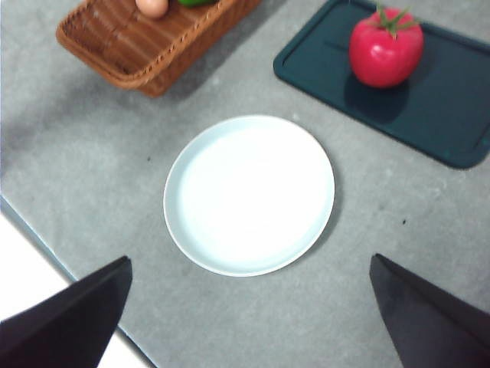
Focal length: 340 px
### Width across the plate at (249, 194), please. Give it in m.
0.19 metres.

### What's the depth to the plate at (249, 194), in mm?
384 millimetres.

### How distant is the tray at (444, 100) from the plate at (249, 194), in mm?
243 millimetres.

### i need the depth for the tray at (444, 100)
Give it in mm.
389 millimetres.

